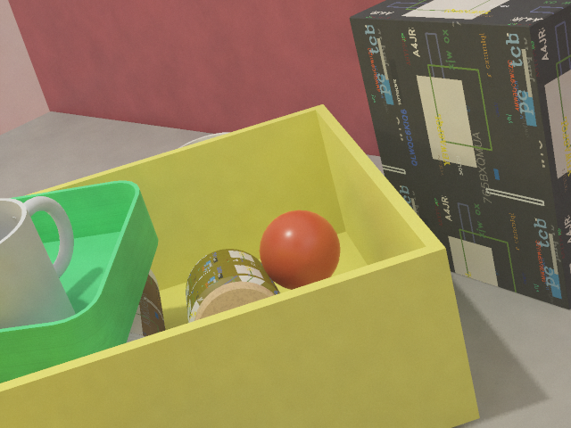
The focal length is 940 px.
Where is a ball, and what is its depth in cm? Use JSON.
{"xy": [299, 249], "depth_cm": 63.3}
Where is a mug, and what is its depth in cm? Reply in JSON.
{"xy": [31, 265], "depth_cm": 59.0}
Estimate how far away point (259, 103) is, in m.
1.093
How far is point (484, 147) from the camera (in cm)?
64.6
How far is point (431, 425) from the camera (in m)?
0.569
